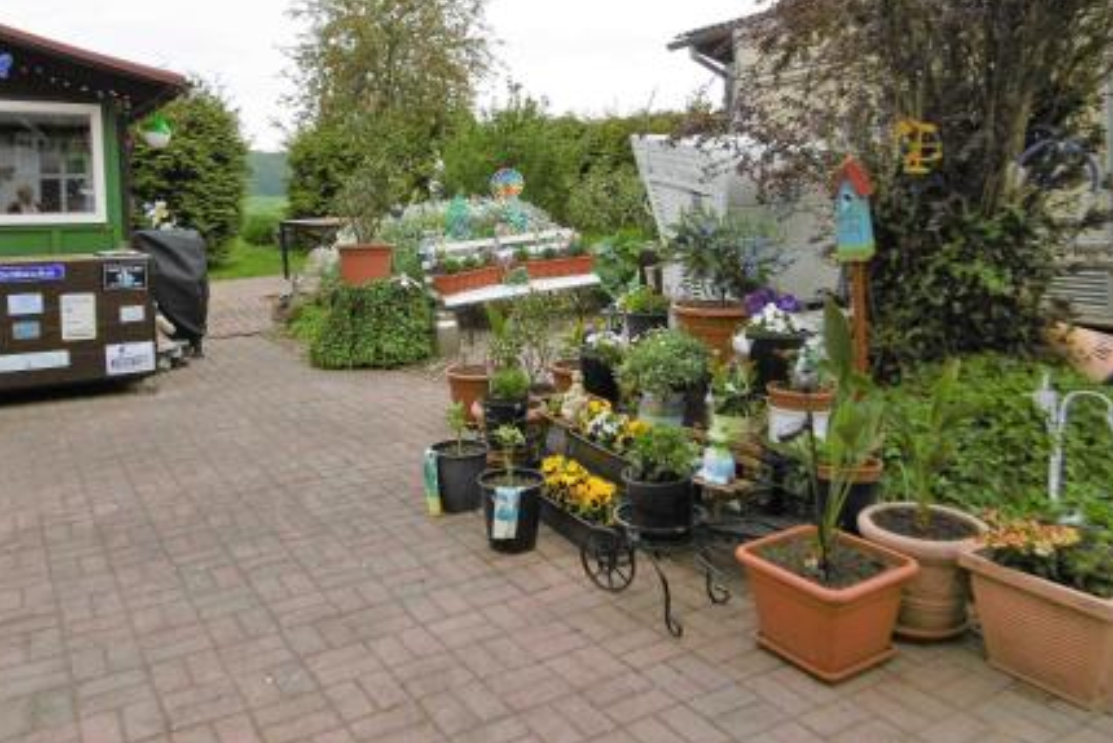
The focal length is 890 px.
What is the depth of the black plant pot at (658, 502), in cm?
360.0
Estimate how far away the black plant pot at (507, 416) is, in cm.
469.9
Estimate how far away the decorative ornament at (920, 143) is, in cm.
447.9
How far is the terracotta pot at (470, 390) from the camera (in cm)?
563.1
